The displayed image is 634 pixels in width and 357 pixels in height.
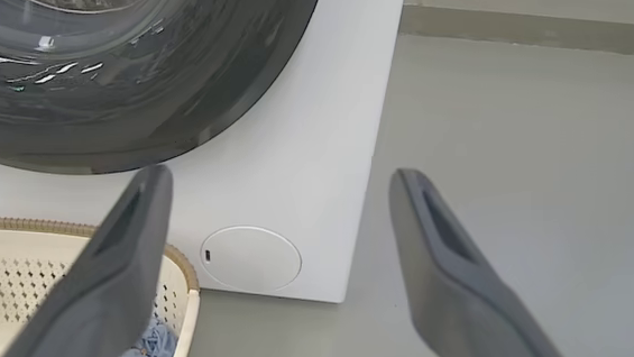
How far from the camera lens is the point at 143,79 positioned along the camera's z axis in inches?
15.76

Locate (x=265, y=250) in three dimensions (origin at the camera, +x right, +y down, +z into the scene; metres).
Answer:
(-0.054, 0.072, 0.574)

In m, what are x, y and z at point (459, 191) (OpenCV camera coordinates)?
(0.198, 0.016, 0.819)

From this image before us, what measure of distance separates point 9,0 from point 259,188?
272 mm

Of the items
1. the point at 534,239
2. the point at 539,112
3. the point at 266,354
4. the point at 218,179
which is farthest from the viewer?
the point at 539,112

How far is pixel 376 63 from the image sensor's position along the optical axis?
0.426 meters

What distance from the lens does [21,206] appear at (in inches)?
21.25

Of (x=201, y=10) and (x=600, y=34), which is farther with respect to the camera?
(x=600, y=34)

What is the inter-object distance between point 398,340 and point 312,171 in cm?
23.0

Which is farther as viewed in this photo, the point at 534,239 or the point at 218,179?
the point at 534,239

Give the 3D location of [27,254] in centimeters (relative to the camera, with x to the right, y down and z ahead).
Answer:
(-28.4, 7.6, 53.4)

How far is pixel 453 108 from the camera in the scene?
985 mm

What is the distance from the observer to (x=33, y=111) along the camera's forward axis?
42.0cm

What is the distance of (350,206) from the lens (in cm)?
52.8

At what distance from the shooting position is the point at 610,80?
111.5 centimetres

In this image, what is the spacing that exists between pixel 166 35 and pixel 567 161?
0.716 m

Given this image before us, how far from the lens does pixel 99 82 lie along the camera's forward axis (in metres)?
0.407

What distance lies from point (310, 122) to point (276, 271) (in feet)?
0.639

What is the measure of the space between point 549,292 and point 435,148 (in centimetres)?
27.5

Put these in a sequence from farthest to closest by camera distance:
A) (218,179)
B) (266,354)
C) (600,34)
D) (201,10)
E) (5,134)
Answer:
1. (600,34)
2. (266,354)
3. (218,179)
4. (5,134)
5. (201,10)

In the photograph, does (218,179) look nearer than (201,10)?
No

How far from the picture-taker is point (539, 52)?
1182mm

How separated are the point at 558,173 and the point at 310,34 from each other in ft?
1.972
